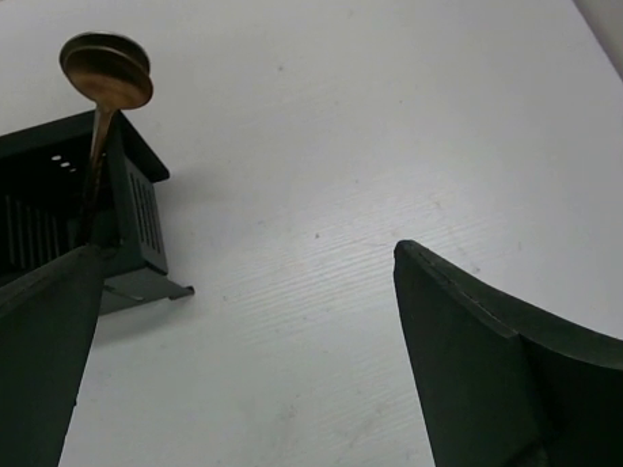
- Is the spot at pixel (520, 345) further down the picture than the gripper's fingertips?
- yes
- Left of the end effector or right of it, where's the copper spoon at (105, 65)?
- left
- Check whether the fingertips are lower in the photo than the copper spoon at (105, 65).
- yes
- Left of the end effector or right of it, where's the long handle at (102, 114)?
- left
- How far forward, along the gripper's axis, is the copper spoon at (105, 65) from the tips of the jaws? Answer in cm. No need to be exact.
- around 14 centimeters
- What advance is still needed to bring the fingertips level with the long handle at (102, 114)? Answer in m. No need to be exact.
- around 0.15 meters
